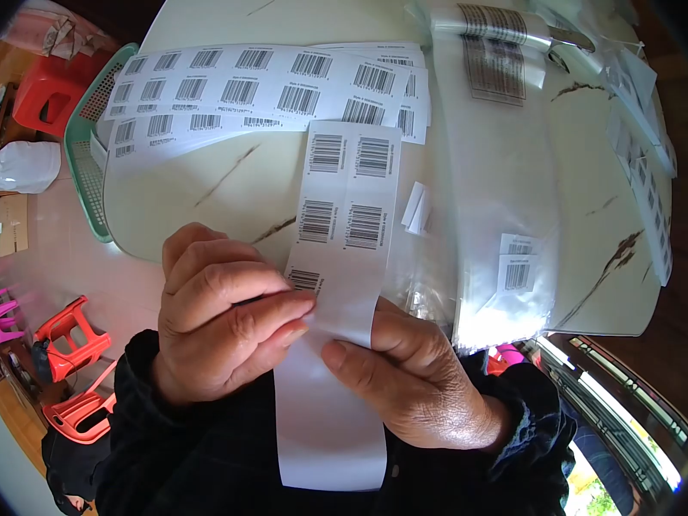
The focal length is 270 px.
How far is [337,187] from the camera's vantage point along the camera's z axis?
0.164m

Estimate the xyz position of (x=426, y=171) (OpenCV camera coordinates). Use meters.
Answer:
(0.057, -0.060, 0.170)

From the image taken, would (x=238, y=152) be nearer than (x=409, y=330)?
No

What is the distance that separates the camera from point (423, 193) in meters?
0.172

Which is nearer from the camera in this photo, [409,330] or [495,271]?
[409,330]

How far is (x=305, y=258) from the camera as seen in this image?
0.536 feet

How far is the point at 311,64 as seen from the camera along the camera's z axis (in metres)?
0.150

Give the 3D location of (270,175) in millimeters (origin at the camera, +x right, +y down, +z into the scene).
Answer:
(-50, -57, 171)

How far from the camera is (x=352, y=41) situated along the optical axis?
5.82 inches

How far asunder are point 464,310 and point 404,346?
68 mm

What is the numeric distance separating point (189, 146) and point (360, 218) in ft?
0.456

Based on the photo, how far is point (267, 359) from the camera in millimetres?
124

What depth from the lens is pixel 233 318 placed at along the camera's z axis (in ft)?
0.365

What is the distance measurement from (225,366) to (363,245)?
4.04 inches

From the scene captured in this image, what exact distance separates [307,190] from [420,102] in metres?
0.103

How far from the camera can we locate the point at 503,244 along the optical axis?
0.163m

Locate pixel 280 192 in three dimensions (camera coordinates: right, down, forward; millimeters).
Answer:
(-43, -45, 174)

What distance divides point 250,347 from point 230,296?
2.6cm

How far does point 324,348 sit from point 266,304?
0.043m

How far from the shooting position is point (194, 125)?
15.5 cm

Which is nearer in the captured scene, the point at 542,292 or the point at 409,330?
the point at 409,330
